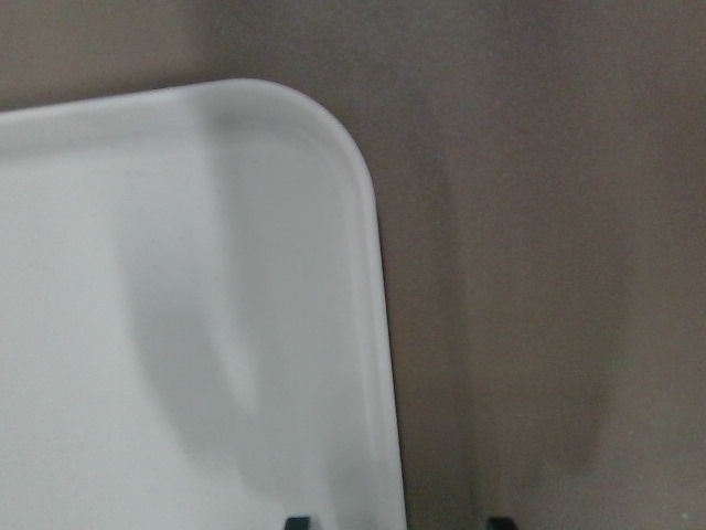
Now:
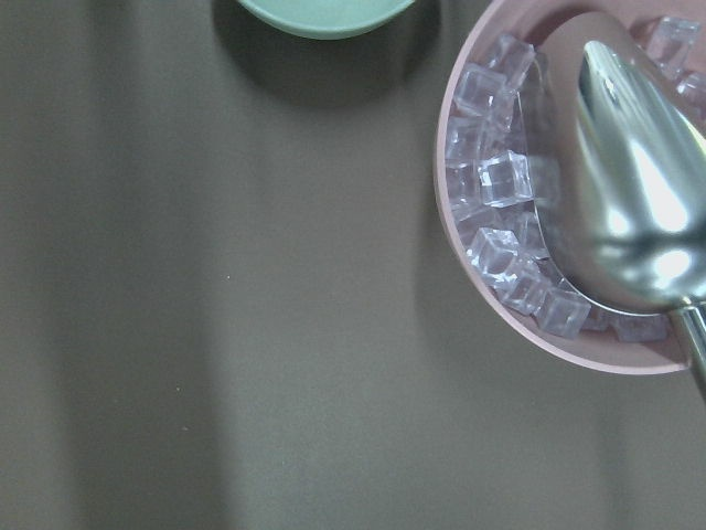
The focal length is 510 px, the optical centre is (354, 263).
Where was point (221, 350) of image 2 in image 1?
out of view
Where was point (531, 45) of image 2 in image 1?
out of view
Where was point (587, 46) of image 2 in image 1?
out of view
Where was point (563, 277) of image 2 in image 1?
out of view
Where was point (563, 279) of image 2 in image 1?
out of view
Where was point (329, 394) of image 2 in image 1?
out of view
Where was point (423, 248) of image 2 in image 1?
out of view
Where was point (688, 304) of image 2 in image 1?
out of view
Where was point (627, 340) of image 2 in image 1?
out of view
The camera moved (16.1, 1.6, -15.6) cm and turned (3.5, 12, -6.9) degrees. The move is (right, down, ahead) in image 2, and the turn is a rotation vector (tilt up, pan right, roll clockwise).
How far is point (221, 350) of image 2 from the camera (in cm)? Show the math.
Match in image 1: out of view, so can't triangulate
Estimated depth ≈ 31.2 cm
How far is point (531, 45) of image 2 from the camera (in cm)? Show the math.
Match in image 1: out of view, so can't triangulate
Estimated depth ≈ 26.2 cm
